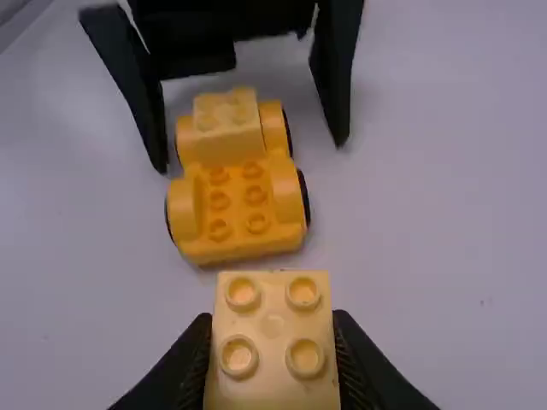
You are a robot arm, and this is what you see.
110 millimetres: is the spot at pixel (468,96) farther than that from the camera?
Options: No | Yes
=> Yes
Depth order question: does the yellow block @ (272,350) come after the spot at pixel (497,137) going away from the camera?
Options: Yes | No
=> No
Depth reading at the spot at pixel (433,280)?
Options: 38 millimetres | 136 millimetres | 72 millimetres | 259 millimetres
=> 136 millimetres
Work out how far the spot at pixel (397,158) is from the camera's viewpoint.
Options: 300 millimetres | 182 millimetres
=> 182 millimetres
Estimate how far the spot at pixel (468,96) lies from the spot at pixel (433,280) in the physical scene.
Options: 64 millimetres | 135 millimetres
=> 135 millimetres
Does the spot at pixel (400,38) or the spot at pixel (298,110) sit farther from the camera?
Options: the spot at pixel (298,110) | the spot at pixel (400,38)
=> the spot at pixel (400,38)
The spot at pixel (110,272) — depth?
Options: 228 millimetres | 158 millimetres | 110 millimetres
=> 158 millimetres
Checking: how far is the spot at pixel (110,272) from the yellow block @ (272,350)?
Options: 109 millimetres | 172 millimetres
=> 109 millimetres
